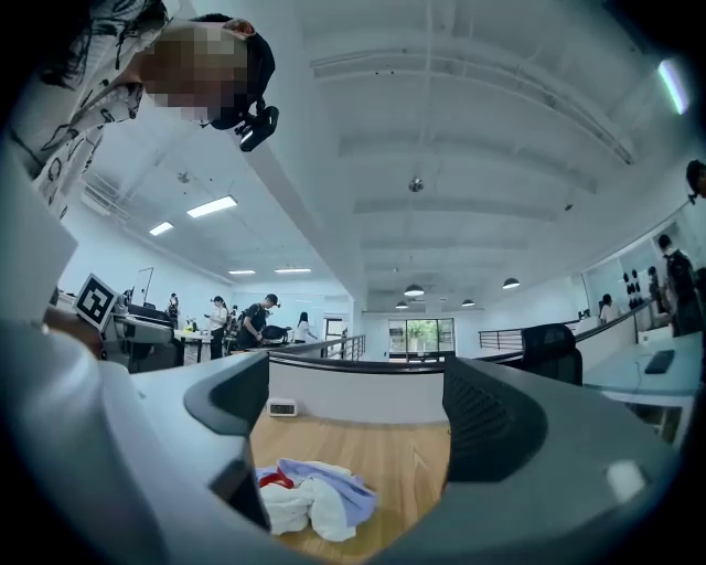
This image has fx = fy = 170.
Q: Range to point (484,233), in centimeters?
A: 370.2 centimeters
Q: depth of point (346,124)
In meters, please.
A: 1.761 meters
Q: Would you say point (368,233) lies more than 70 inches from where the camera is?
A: yes
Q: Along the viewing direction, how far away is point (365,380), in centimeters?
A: 68.0 centimeters
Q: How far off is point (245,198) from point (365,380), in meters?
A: 3.875 meters
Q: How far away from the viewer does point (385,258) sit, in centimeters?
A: 508.8 centimeters
